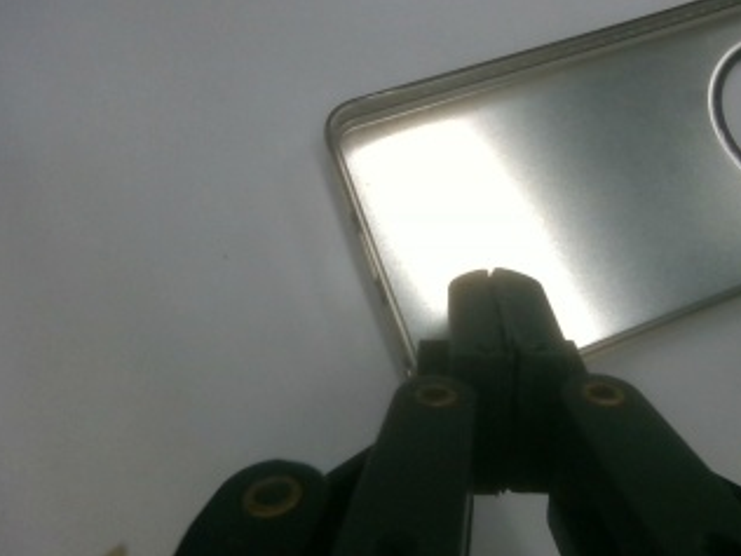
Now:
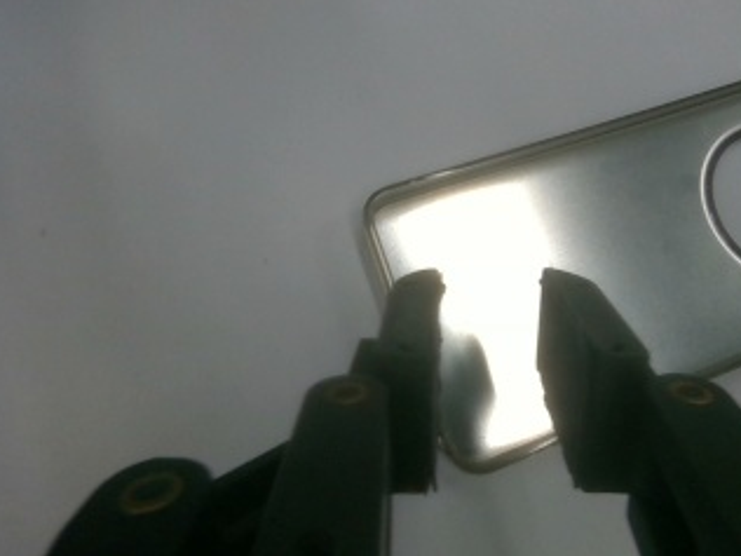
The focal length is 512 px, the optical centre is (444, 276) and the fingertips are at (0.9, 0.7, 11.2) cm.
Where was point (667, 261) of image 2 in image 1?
[671, 182]
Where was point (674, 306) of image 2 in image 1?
[681, 230]
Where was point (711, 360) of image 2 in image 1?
[727, 284]
